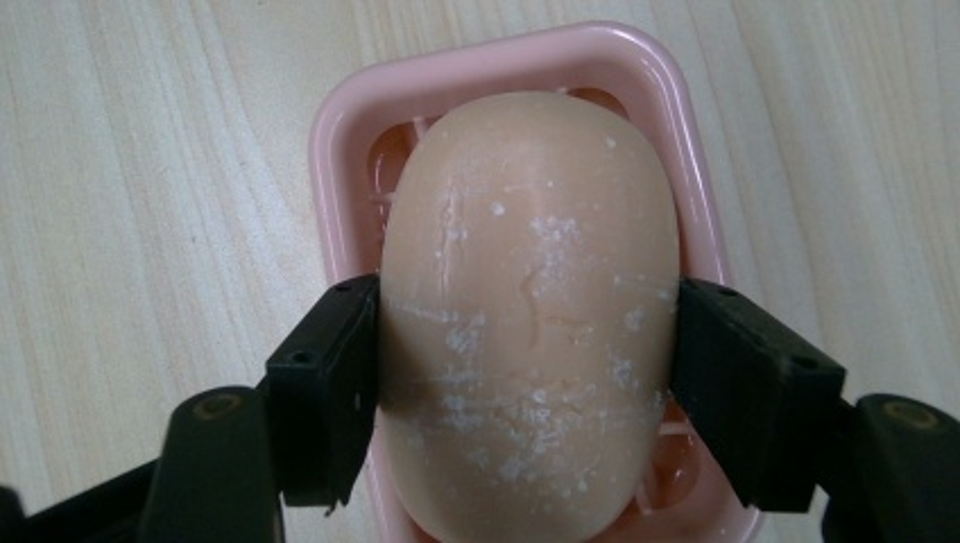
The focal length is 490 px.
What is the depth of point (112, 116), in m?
0.14
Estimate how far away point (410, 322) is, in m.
0.08
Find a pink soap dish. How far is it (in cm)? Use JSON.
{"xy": [598, 62], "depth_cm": 11.1}
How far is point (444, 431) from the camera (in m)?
0.08
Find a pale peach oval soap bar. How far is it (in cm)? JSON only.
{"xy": [530, 270], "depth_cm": 7.3}
